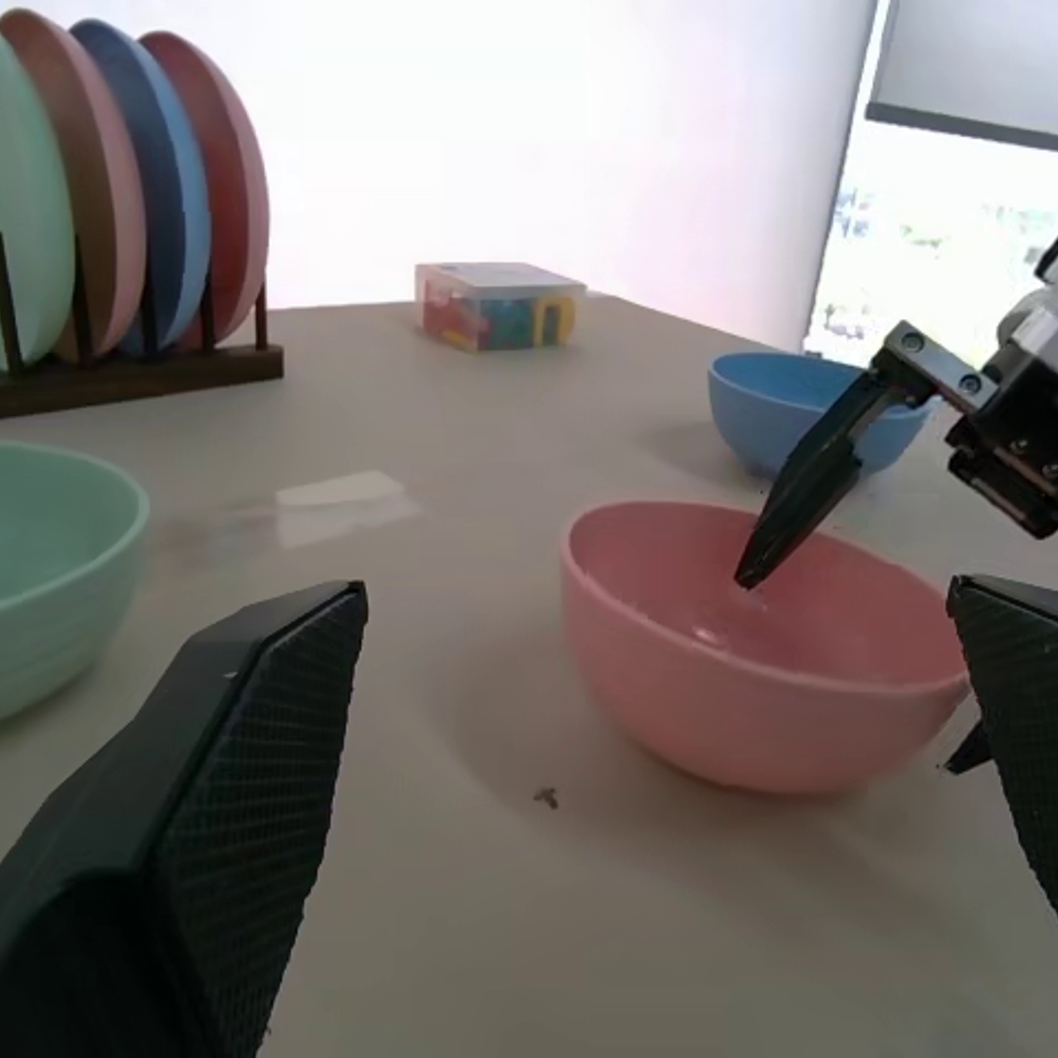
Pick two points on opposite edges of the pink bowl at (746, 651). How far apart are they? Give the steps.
True span ≈ 11.1 cm
Endpoints: (563, 597), (952, 713)
Apparent span = sqrt((952 - 563)^2 + (713 - 597)^2) = 406 px
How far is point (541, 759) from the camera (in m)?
0.265
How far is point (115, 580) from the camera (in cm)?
25.5
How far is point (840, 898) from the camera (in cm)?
22.5
